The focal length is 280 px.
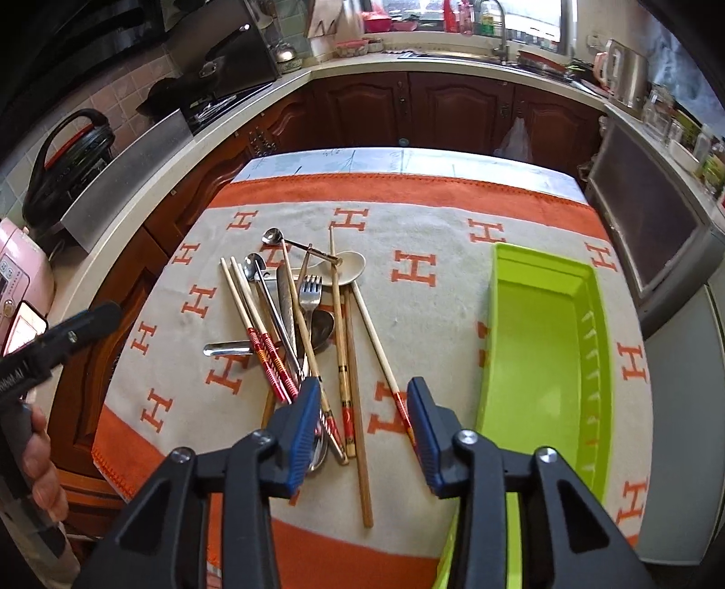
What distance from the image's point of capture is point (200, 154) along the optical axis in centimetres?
43.2

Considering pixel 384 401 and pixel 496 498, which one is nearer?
pixel 496 498

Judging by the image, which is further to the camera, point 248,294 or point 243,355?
point 248,294

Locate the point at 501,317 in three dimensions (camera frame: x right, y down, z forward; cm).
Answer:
(13.1, 0.5, 24.0)

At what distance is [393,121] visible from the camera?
0.83 m

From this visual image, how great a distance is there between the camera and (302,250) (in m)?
0.32

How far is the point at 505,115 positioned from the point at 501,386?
959 mm

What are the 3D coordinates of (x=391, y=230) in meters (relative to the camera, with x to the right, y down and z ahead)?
(0.033, -0.099, 0.320)

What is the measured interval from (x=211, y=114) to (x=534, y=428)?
946 mm

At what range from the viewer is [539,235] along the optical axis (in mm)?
291

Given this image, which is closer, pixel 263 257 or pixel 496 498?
pixel 496 498

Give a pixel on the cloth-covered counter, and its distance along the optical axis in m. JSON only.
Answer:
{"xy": [435, 236], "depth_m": 0.307}

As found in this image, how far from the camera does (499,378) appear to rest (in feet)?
0.69

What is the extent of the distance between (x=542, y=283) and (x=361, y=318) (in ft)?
0.63

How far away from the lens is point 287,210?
1.218ft

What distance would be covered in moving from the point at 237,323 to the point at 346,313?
0.12 meters

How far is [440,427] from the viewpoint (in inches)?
3.26

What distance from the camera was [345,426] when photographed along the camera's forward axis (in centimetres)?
21.0
